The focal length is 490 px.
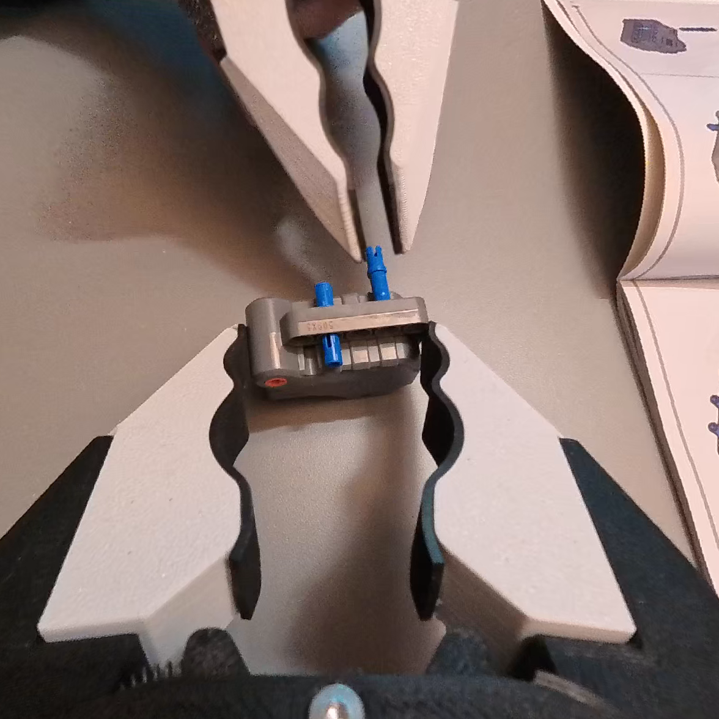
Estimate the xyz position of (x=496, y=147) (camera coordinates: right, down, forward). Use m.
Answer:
(0.057, -0.090, 0.217)

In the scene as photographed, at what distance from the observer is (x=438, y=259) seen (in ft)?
0.63

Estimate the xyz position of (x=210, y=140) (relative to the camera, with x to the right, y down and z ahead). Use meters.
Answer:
(-0.063, -0.090, 0.205)

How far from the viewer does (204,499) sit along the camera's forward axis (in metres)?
0.08

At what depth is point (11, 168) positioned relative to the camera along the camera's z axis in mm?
190

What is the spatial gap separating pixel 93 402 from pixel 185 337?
1.42 inches

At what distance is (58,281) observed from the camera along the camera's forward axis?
17.2cm

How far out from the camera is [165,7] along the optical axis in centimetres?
23.6

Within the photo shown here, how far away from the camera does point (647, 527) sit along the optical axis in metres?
0.08

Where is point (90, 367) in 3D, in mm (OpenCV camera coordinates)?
(-91, 3, 160)

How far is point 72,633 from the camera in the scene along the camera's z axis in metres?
0.06

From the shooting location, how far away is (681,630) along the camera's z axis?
2.45 inches

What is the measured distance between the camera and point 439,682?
5.2 centimetres
